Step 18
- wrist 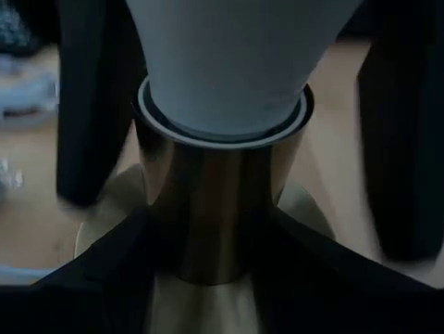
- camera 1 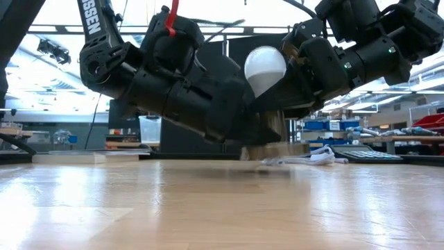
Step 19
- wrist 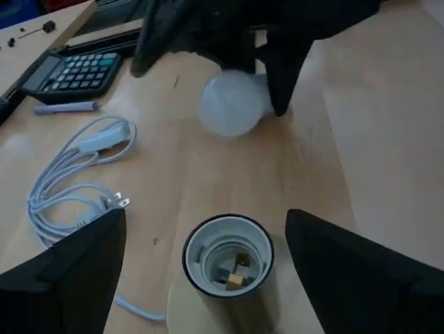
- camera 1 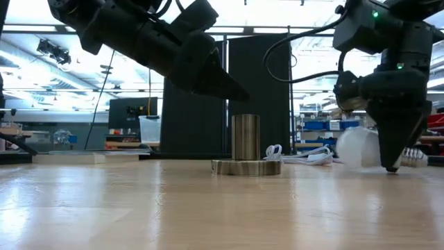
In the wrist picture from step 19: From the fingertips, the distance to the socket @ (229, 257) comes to 0.03 m.
